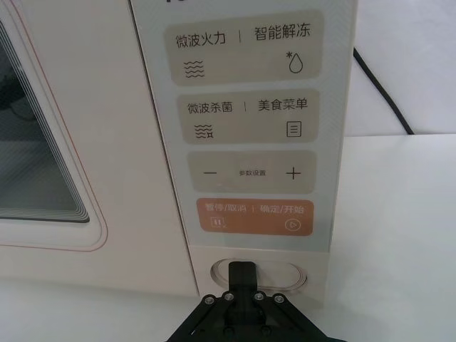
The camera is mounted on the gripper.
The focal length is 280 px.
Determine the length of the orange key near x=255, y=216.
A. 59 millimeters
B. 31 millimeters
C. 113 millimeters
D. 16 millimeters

A

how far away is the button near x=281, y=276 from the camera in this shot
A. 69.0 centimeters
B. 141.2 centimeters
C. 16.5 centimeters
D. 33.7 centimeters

C

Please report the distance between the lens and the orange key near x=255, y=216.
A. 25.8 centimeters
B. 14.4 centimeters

B

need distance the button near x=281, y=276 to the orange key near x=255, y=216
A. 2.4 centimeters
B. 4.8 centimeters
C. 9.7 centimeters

B

